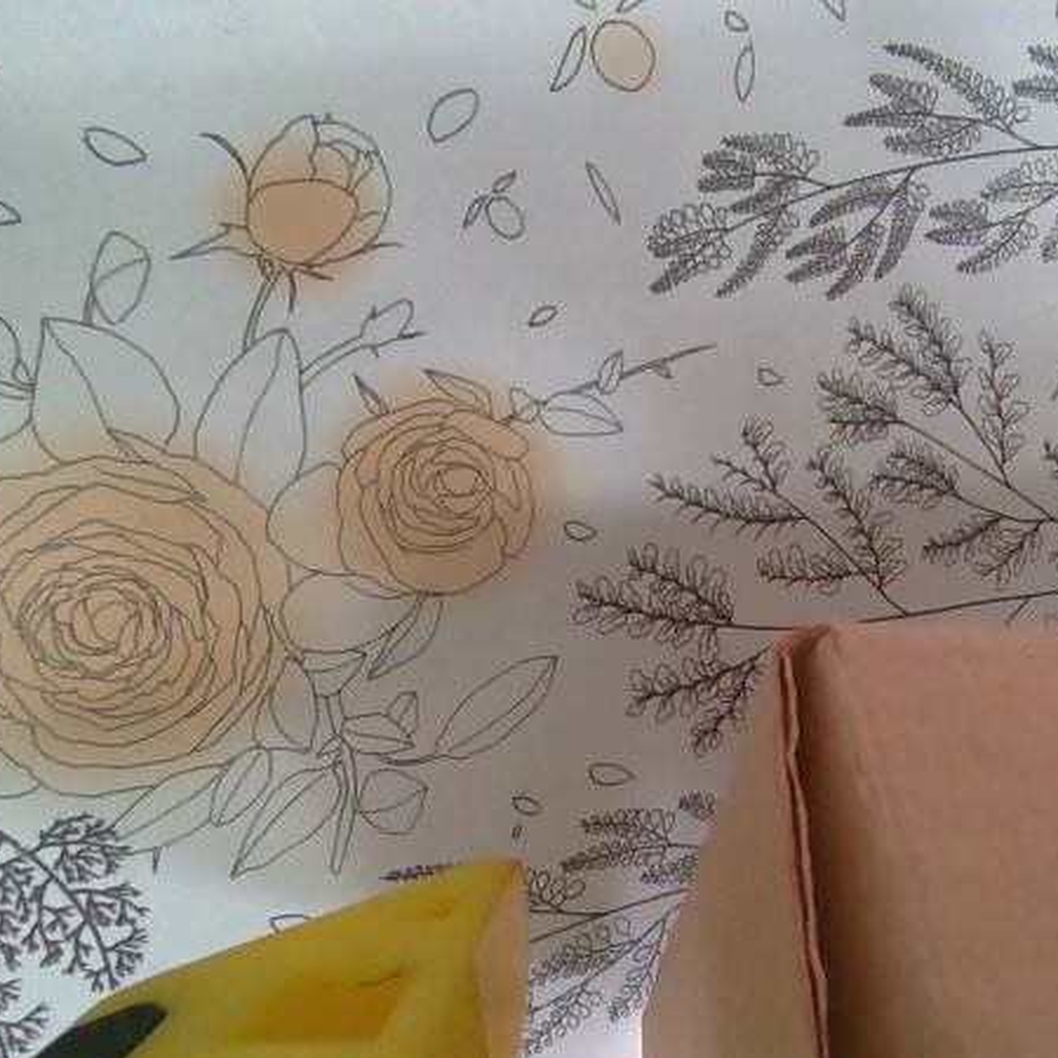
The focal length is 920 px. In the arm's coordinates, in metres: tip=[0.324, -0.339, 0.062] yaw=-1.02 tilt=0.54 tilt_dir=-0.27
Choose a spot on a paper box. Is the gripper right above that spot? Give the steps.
Paper box: at (1052, 880)
Going straight down, the gripper lands at: (667, 900)
Offset right in the picture: about 0.011 m
Offset up in the picture: about 0.016 m
Picture right, in the arm's axes = (cos(yaw), sin(yaw)) = (cos(-1.02), sin(-1.02)) = (0.523, -0.852)
Picture up, in the arm's axes = (-sin(yaw), cos(yaw)) = (0.852, 0.523)
Move = offset right * picture right + offset up * picture up = 0.011 * (0.523, -0.852) + 0.016 * (0.852, 0.523) = (0.019, -0.001) m
New position = tip + move = (0.324, -0.339) + (0.019, -0.001) = (0.343, -0.340) m
Distance to move = sqrt(0.019^2 + (-0.001)^2) = 0.019 m
Lined up (within 0.02 m)? 0.019 < 0.02, so yes
